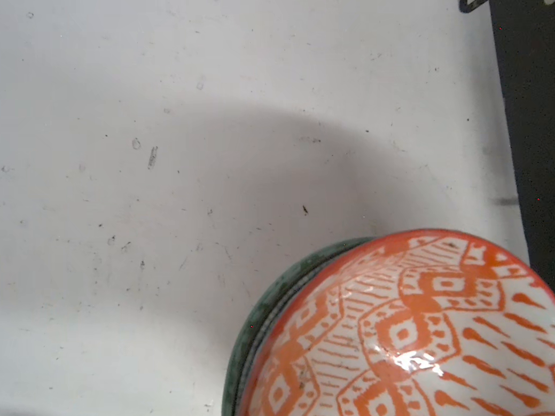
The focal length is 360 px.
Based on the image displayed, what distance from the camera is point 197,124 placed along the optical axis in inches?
7.65

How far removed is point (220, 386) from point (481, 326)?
118 mm

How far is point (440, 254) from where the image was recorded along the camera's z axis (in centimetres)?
11.4

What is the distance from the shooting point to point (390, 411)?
0.146m

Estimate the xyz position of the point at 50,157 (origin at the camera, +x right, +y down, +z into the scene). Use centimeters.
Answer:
(-11.5, -2.4, 17.8)

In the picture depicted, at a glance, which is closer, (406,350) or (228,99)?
(406,350)

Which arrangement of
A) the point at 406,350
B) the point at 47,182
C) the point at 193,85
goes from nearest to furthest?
the point at 406,350, the point at 47,182, the point at 193,85

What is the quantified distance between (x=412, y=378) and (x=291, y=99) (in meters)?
0.144

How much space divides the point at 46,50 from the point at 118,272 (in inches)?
4.52

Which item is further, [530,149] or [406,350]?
[530,149]

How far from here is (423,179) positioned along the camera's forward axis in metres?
0.212

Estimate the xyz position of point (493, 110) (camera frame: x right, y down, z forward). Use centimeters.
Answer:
(12.7, -5.3, 22.8)

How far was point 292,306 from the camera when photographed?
92 mm

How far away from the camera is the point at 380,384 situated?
0.147 meters

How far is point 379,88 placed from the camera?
0.217 meters

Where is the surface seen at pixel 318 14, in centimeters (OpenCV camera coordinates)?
(2.3, -10.3, 21.9)

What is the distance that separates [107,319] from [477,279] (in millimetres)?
159

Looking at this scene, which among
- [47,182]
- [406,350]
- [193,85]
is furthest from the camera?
[193,85]

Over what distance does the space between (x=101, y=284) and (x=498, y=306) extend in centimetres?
16.9

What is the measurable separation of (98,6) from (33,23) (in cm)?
3.4

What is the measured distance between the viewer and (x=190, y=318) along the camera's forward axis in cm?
17.5

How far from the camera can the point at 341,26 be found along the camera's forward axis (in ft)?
0.722

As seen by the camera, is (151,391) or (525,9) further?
(525,9)
